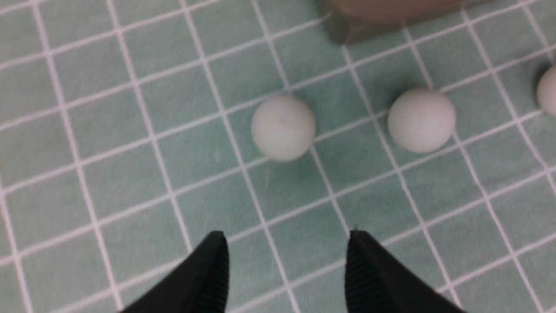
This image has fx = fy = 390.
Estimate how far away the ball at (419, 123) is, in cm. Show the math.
Physical span ≈ 4.0 cm
Opposite edges: (407, 149), (436, 91)
Span in the image = sqrt((436 - 407)^2 + (149 - 91)^2) = 65 px
Depth = focal length * physical span / span in the image = 390 * 4.0 / 65 = 24.0 cm
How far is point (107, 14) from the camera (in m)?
0.281
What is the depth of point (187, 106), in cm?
27.0
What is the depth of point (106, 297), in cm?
23.3
